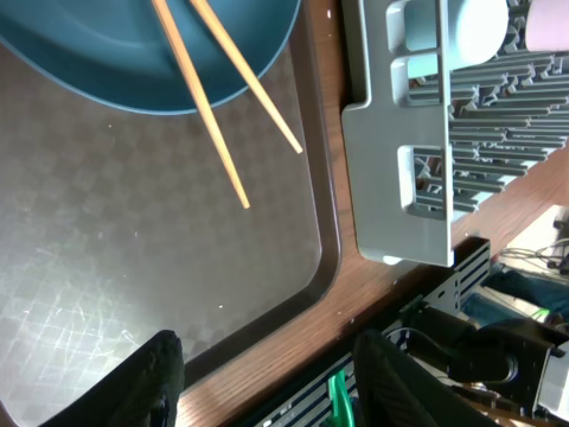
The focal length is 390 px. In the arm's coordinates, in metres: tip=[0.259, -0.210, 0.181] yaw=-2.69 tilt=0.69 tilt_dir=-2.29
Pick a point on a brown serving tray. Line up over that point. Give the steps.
Brown serving tray: pixel (74, 239)
Where the gripper would land: (84, 217)
Offset right in the picture ~ -0.007 m
Offset up in the picture ~ -0.012 m
Picture right, in the arm's axes = (cos(yaw), sin(yaw)) = (cos(-2.69), sin(-2.69)) = (-0.900, -0.436)
Picture up, in the arm's axes = (-sin(yaw), cos(yaw)) = (0.436, -0.900)
Move = offset right * picture right + offset up * picture up = -0.007 * (-0.900, -0.436) + (-0.012) * (0.436, -0.900) = (0.001, 0.014) m
Goal = tip + move = (0.259, -0.210) + (0.001, 0.014) = (0.260, -0.196) m
Length of the move = sqrt(0.001**2 + 0.014**2) = 0.014 m
Lined up before the move (within 0.02 m)? 0.014 < 0.02, so yes
